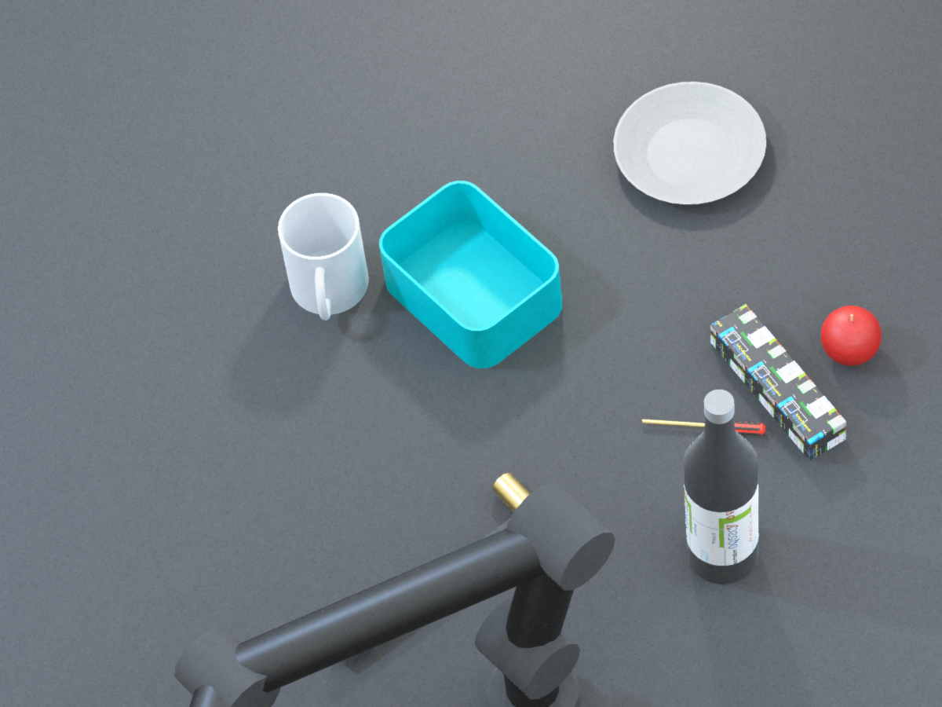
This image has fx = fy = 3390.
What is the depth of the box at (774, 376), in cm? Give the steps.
Physical size ≈ 19.3 cm
Edge pixels: (723, 316), (832, 446)
Size in pixels = sqrt((832 - 723)^2 + (446 - 316)^2) = 170 px
Distance from the camera = focal length * physical size / size in pixels = 3390 * 19.3 / 170 = 384.9 cm
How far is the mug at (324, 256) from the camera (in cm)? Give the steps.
Physical size ≈ 13.7 cm
Edge pixels: (311, 194), (336, 312)
Size in pixels = sqrt((336 - 311)^2 + (312 - 194)^2) = 121 px
Distance from the camera = focal length * physical size / size in pixels = 3390 * 13.7 / 121 = 383.8 cm
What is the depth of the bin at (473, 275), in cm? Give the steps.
Physical size ≈ 19.9 cm
Edge pixels: (407, 214), (536, 333)
Size in pixels = sqrt((536 - 407)^2 + (333 - 214)^2) = 176 px
Distance from the camera = focal length * physical size / size in pixels = 3390 * 19.9 / 176 = 383.3 cm
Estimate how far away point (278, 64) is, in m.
4.021
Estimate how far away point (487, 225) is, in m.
3.846
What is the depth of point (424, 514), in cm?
366.5
